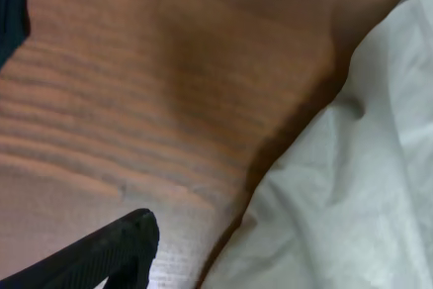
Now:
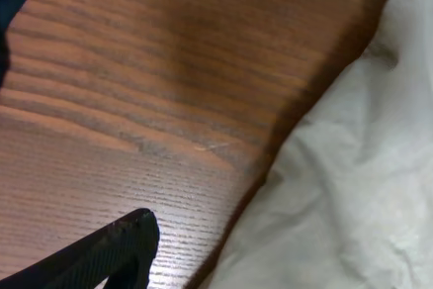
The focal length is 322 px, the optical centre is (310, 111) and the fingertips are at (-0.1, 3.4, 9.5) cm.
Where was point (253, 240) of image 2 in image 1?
[227, 286]
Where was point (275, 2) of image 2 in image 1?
[258, 49]
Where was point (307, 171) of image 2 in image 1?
[281, 213]
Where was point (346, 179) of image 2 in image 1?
[319, 220]
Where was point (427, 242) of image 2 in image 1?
[401, 280]
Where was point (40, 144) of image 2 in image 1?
[21, 188]
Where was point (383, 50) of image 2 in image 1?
[351, 99]
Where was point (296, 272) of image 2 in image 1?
out of view
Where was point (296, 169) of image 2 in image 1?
[269, 212]
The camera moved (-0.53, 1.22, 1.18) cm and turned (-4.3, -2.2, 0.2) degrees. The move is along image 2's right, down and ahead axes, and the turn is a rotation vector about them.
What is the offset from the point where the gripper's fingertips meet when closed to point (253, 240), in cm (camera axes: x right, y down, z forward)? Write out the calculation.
Match in image 1: (227, 286)
Lens distortion: small, but there's too little parallax to triangulate reliably
Depth by eye ≈ 20.9 cm
Right of the camera = (x - centre x) × depth / focal length = (253 - 310) × 20.9 / 322 = -3.7 cm
Down from the camera = (y - centre y) × depth / focal length = (240 - 111) × 20.9 / 322 = 8.4 cm
Offset = (right, down, depth) - fingertips = (-3.7, 8.4, 20.9) - (-0.1, 3.4, 9.5) = (-3.6, 5.0, 11.4) cm
If I closed now, would that point be between the fingertips? no
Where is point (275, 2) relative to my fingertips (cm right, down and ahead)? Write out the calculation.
Match in image 1: (258, 49)
Lens distortion: small
With the camera's turn undone = (258, 49) rotated by (4.3, 2.2, -0.2) degrees = (270, 24)
Parallax in y = 24 - 2 = 22 px
Pixels from centre = 24 - 111 = -87 px
Depth = (focal length × move down - pixels from centre × move ahead) / parallax = (322 × 1.22 - (-87) × 1.18) / 22 = (392.84 - (-102.66)) / 22 = 495.5 / 22 = 22.5 cm
Right of the camera = (x - centre x) × depth / focal length = (275 - 310) × 22.5 / 322 = -2.4 cm
Down from the camera = (y - centre y) × depth / focal length = (2 - 111) × 22.5 / 322 = -7.6 cm
Offset = (right, down, depth) - fingertips = (-2.4, -7.6, 22.5) - (-0.1, 3.4, 9.5) = (-2.3, -11.0, 13.0) cm
If I closed now, would that point be between the fingertips? no
